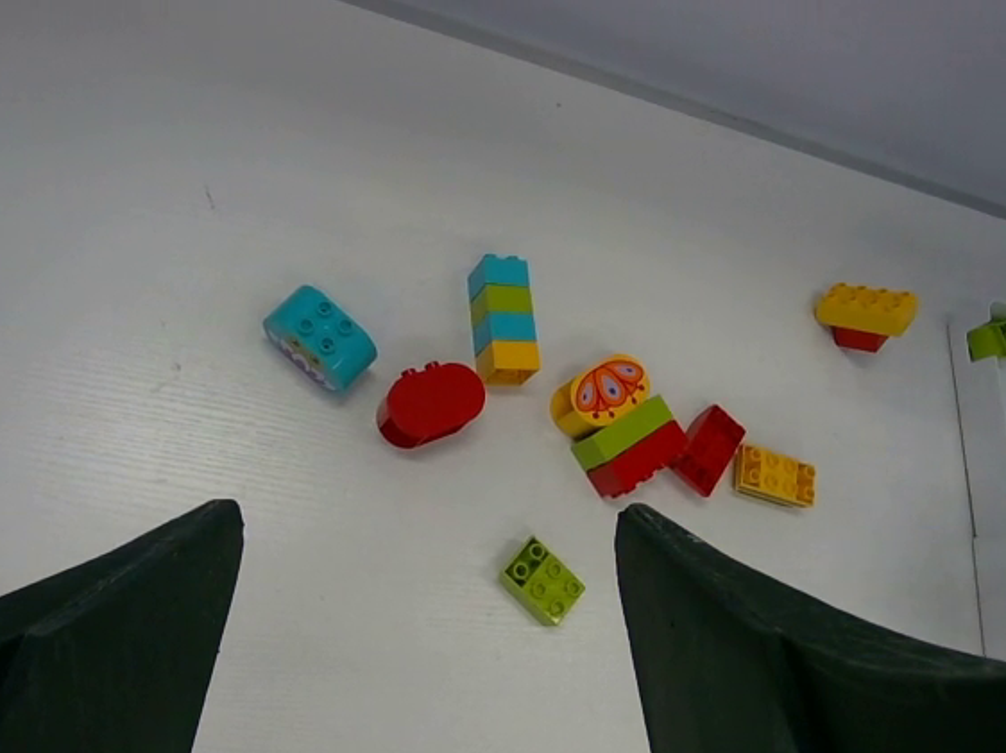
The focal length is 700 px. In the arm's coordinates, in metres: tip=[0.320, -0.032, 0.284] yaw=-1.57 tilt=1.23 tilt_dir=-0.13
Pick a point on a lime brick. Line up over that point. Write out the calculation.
Lime brick: pixel (541, 580)
Where the gripper would land: (286, 610)
Offset right in the image ≈ 0.147 m
Offset up in the image ≈ 0.020 m
Image right, in the arm's axes = (cos(yaw), sin(yaw)) = (cos(-1.57), sin(-1.57)) = (0.001, -1.000)
Image up, in the arm's axes = (-sin(yaw), cos(yaw)) = (1.000, 0.001)
Move = offset right · image right + offset up · image up = 0.147 · (0.001, -1.000) + 0.020 · (1.000, 0.001) = (0.020, -0.147) m
New position = tip + move = (0.320, -0.032) + (0.020, -0.147) = (0.340, -0.179) m
Distance to move = √(0.020² + (-0.147)²) = 0.148 m
Lined up before moving (within 0.02 m)? 0.148 ≥ 0.02, so no
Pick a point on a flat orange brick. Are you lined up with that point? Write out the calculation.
Flat orange brick: pixel (774, 476)
Where the gripper would land: (286, 610)
Offset right in the image ≈ 0.328 m
Offset up in the image ≈ 0.098 m
Image right, in the arm's axes = (cos(yaw), sin(yaw)) = (cos(-1.57), sin(-1.57)) = (0.001, -1.000)
Image up, in the arm's axes = (-sin(yaw), cos(yaw)) = (1.000, 0.001)
Move = offset right · image right + offset up · image up = 0.328 · (0.001, -1.000) + 0.098 · (1.000, 0.001) = (0.098, -0.328) m
New position = tip + move = (0.320, -0.032) + (0.098, -0.328) = (0.418, -0.360) m
Distance to move = √(0.098² + (-0.328)²) = 0.342 m
Lined up (within 0.02 m)? 0.342 ≥ 0.02, so no
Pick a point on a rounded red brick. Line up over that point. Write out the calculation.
Rounded red brick: pixel (430, 405)
Where the gripper would land: (286, 610)
Offset right in the image ≈ 0.071 m
Offset up in the image ≈ 0.117 m
Image right, in the arm's axes = (cos(yaw), sin(yaw)) = (cos(-1.57), sin(-1.57)) = (0.001, -1.000)
Image up, in the arm's axes = (-sin(yaw), cos(yaw)) = (1.000, 0.001)
Move = offset right · image right + offset up · image up = 0.071 · (0.001, -1.000) + 0.117 · (1.000, 0.001) = (0.117, -0.071) m
New position = tip + move = (0.320, -0.032) + (0.117, -0.071) = (0.437, -0.103) m
Distance to move = √(0.117² + (-0.071)²) = 0.137 m
Lined up before moving (within 0.02 m)? 0.137 ≥ 0.02, so no
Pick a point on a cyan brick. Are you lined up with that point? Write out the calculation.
Cyan brick: pixel (317, 338)
Where the gripper would land: (286, 610)
Offset right in the image ≈ 0.002 m
Offset up in the image ≈ 0.146 m
Image right, in the arm's axes = (cos(yaw), sin(yaw)) = (cos(-1.57), sin(-1.57)) = (0.001, -1.000)
Image up, in the arm's axes = (-sin(yaw), cos(yaw)) = (1.000, 0.001)
Move = offset right · image right + offset up · image up = 0.002 · (0.001, -1.000) + 0.146 · (1.000, 0.001) = (0.146, -0.002) m
New position = tip + move = (0.320, -0.032) + (0.146, -0.002) = (0.466, -0.034) m
Distance to move = √(0.146² + (-0.002)²) = 0.146 m
Lined up (within 0.02 m)? 0.146 ≥ 0.02, so no
